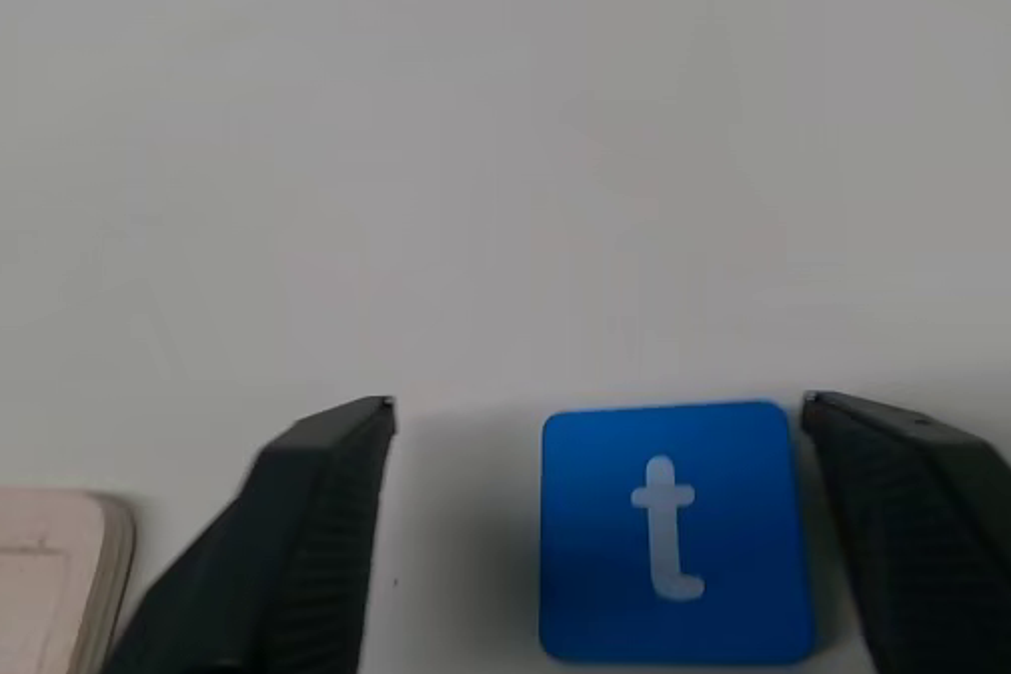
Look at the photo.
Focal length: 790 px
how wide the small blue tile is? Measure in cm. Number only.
3.4

